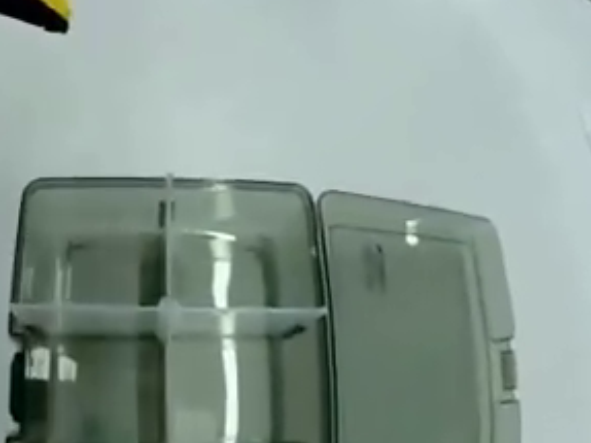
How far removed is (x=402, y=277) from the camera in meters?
0.201

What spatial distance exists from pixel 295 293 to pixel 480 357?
10.3cm

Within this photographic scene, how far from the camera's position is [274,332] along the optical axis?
18.7cm

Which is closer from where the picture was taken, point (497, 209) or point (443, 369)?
point (443, 369)

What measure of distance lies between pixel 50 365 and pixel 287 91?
203 millimetres

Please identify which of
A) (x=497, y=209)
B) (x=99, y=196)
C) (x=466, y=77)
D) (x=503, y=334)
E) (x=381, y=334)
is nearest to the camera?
(x=99, y=196)

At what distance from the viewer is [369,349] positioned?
0.180 meters

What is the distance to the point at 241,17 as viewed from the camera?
28.4 centimetres

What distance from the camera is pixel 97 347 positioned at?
0.550 feet

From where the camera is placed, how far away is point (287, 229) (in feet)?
0.633

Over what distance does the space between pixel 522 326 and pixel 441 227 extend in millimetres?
100

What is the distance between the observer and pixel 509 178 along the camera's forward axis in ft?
0.996

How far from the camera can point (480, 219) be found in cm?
22.9

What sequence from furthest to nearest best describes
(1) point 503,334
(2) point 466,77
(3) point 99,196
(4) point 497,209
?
1. (2) point 466,77
2. (4) point 497,209
3. (1) point 503,334
4. (3) point 99,196

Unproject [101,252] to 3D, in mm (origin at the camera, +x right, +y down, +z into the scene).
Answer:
(-88, 13, 185)

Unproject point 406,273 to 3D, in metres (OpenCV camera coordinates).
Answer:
(0.053, 0.022, 0.203)

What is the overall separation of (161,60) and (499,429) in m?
0.276

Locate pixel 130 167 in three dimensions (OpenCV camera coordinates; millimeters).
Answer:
(-81, -29, 209)

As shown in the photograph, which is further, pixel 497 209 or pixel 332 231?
pixel 497 209

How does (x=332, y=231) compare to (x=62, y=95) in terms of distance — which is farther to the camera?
(x=62, y=95)

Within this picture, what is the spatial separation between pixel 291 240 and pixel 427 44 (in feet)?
0.815

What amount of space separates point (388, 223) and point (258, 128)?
90 millimetres

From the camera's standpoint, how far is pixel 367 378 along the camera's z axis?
0.175 m
